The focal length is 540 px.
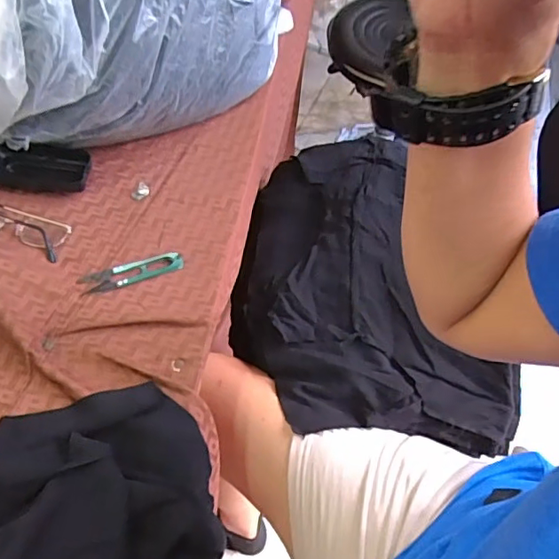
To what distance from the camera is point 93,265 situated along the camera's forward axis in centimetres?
54.6

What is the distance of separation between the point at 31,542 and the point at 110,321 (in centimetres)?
20.8

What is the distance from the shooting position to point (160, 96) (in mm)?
575

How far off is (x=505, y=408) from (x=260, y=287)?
1.023 ft

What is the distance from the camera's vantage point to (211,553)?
1.396 feet

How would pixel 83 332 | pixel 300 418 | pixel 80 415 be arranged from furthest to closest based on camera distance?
pixel 300 418, pixel 83 332, pixel 80 415

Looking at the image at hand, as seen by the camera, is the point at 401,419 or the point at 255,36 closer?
the point at 401,419

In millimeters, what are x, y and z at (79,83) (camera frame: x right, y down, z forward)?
(-184, -179, 496)

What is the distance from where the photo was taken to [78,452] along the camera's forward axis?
41.6cm

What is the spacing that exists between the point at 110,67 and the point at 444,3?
0.387 m

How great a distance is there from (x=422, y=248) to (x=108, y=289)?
1.078 ft

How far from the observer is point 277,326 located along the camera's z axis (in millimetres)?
626

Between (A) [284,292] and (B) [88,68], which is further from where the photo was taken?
(A) [284,292]

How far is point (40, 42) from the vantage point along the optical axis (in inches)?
18.03

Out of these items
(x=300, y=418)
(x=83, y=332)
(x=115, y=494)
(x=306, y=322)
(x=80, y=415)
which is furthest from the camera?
(x=306, y=322)

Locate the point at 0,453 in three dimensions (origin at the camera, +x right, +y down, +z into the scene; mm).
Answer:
(-221, 138, 427)

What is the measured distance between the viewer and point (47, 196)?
0.600 metres

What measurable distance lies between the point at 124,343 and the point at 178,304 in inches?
2.49

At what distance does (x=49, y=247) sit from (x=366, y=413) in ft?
1.217

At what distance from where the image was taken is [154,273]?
0.543 metres

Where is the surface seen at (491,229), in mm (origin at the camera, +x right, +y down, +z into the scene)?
(120, -28, 306)

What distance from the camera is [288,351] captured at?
605 mm

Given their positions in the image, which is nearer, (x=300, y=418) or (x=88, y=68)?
(x=88, y=68)
